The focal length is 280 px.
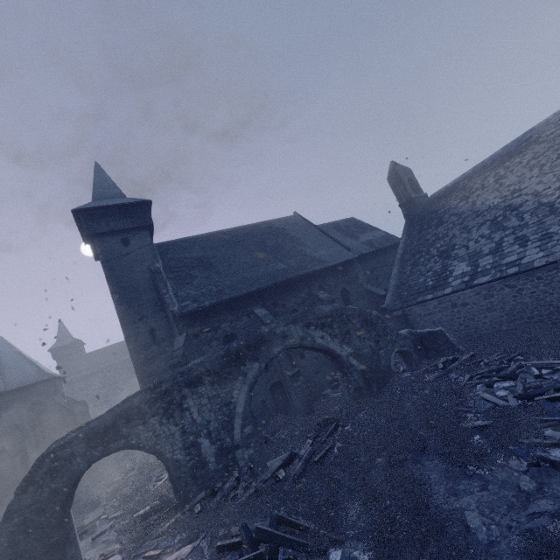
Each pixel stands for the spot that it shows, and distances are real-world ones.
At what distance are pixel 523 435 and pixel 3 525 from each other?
1354 centimetres

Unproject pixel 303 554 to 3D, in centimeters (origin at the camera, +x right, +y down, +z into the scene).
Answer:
(46, 550, 561)

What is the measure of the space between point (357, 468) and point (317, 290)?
11.7 metres

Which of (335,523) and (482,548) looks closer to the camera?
(482,548)

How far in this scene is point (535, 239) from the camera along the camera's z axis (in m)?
11.8

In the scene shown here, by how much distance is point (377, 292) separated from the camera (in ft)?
63.4

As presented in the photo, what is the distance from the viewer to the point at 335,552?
218 inches

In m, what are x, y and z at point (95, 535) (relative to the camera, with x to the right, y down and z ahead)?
(-6.88, 9.52, 10.45)

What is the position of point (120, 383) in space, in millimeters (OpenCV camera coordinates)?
(-19391, 12591, 34000)

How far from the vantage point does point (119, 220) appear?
17297mm

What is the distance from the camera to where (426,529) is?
4.73 meters

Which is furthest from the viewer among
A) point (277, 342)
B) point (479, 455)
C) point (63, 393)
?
point (63, 393)

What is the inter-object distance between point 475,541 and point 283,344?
7.93 metres

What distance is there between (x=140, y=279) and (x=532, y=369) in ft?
60.7

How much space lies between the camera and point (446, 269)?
613 inches

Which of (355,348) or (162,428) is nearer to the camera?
(162,428)

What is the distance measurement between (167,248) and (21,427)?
43.9 feet

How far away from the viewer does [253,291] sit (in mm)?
16078

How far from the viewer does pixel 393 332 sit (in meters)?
13.8

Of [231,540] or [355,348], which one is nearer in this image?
[231,540]

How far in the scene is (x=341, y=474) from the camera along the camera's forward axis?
7.35 m

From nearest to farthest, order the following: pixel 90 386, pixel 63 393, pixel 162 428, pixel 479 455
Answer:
pixel 479 455
pixel 162 428
pixel 63 393
pixel 90 386

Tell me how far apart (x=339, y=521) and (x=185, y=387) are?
20.6 ft
